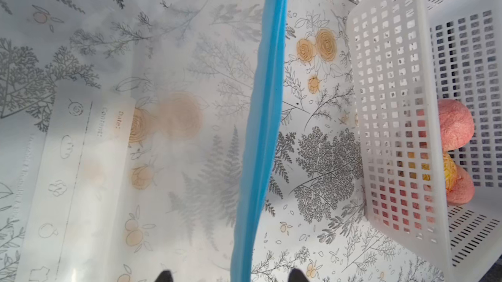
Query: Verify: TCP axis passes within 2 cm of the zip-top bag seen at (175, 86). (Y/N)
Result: N.
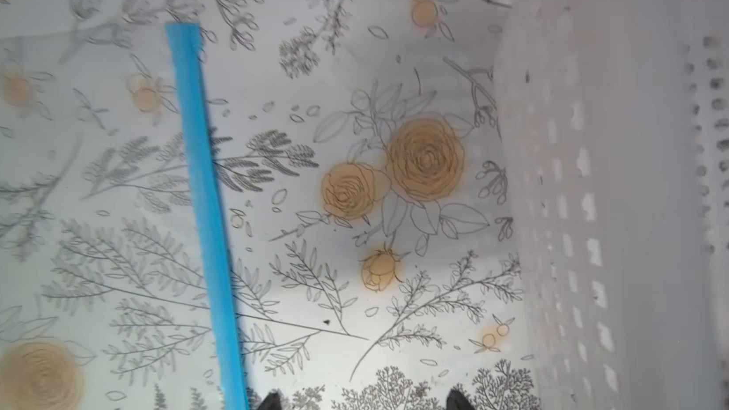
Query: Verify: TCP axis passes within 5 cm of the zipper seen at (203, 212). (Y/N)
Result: N.
